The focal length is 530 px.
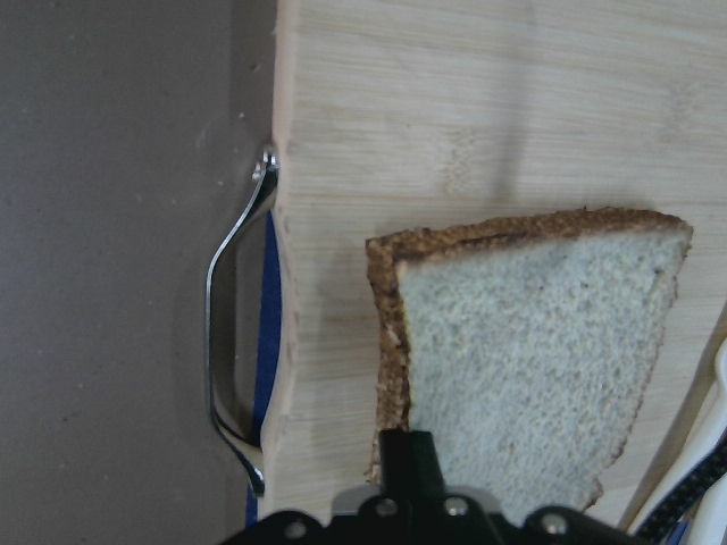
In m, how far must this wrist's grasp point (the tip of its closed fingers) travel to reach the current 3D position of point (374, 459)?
0.021

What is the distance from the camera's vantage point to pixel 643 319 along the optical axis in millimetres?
172

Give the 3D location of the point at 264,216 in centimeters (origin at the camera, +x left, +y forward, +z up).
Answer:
(2.9, 14.9, 1.6)

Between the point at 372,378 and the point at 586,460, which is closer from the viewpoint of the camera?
the point at 372,378

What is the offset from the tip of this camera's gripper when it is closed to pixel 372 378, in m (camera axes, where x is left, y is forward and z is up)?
(0.010, 0.008, 0.024)

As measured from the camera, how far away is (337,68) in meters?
0.129

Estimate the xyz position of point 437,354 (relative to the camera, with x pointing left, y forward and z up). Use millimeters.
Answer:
(-20, 147, -23)

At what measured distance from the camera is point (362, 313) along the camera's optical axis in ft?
0.515

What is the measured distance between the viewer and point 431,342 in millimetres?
145

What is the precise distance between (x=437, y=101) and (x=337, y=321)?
6.8 cm

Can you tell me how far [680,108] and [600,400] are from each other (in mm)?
98

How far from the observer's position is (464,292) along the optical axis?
143 millimetres

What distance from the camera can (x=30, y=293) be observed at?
0.139 m

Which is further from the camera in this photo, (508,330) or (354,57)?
(508,330)

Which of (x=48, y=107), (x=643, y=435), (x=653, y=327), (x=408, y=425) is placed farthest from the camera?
(x=643, y=435)

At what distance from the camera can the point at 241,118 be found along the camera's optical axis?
0.138 meters

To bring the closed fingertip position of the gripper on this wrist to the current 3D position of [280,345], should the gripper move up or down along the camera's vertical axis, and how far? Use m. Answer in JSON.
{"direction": "up", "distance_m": 0.035}

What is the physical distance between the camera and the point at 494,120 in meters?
0.146

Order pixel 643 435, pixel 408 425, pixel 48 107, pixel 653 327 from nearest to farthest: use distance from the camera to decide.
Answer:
pixel 48 107 → pixel 408 425 → pixel 653 327 → pixel 643 435

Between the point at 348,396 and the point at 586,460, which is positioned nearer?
the point at 348,396

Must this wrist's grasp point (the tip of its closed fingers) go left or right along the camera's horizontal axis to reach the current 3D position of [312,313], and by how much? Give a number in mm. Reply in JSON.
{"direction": "left", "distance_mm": 27}

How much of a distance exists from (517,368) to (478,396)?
1.5 centimetres

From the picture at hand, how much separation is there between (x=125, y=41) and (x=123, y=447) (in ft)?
0.389

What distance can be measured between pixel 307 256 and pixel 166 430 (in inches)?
2.97

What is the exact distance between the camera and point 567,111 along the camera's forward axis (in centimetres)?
15.2

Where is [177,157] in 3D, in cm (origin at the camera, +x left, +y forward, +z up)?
(4.9, 13.7, 3.0)
